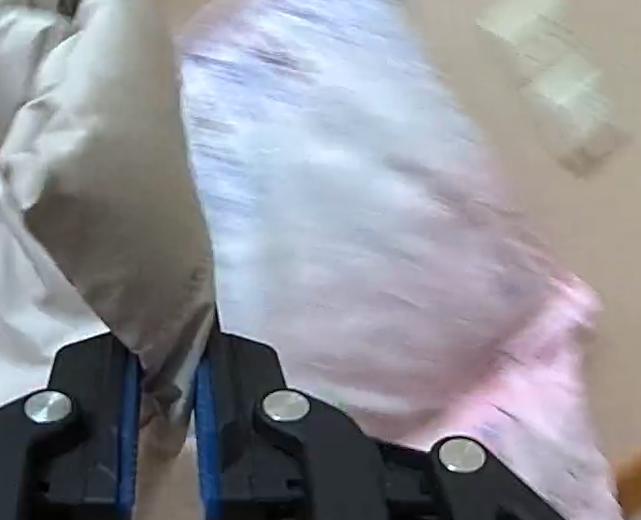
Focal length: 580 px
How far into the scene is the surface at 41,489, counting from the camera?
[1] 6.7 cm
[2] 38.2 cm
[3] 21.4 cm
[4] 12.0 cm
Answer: 1
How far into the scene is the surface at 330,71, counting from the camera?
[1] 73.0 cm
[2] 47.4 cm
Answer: 2
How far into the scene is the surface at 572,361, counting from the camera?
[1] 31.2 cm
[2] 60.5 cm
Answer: 2
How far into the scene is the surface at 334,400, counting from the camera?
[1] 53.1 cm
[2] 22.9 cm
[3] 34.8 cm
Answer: 1
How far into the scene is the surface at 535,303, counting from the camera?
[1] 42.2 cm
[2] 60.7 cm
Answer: 2
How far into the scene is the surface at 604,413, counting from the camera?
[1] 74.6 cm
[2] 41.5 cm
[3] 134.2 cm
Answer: 1
